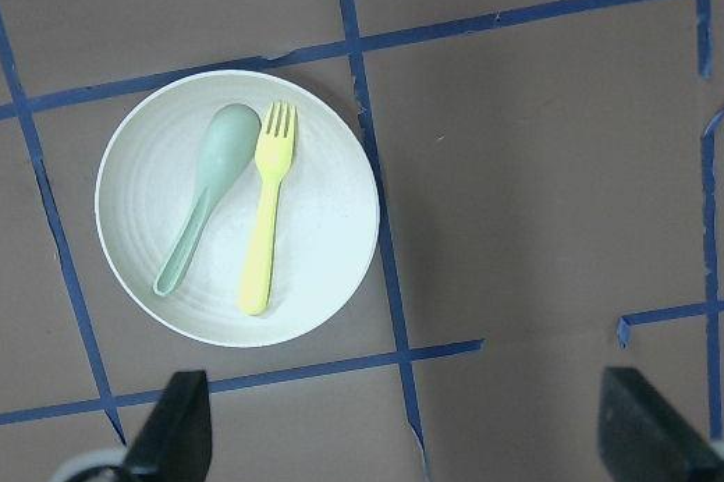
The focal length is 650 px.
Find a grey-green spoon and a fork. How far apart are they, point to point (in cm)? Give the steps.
Grey-green spoon: pixel (226, 155), depth ≈ 45.3 cm
Fork: pixel (279, 131), depth ≈ 45.2 cm
Difference across the image ≈ 4.0 cm
Depth difference = 45.3 - 45.2 = 0.1 cm
Straight-line distance = √(difference across the image² + depth difference²) = √(4.0² + 0.1²) = 4.0 cm
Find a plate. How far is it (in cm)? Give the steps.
Location: (327, 211)
Edges: (95, 208), (378, 208)
Size in pixels = 378 - 95 = 283 px
Real size ≈ 19.8 cm
Distance from the camera = focal length × real size / size in pixels = 650 × 19.8 / 283 = 45.5 cm
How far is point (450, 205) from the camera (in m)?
0.480
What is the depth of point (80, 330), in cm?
50.6
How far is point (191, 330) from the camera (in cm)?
47.9
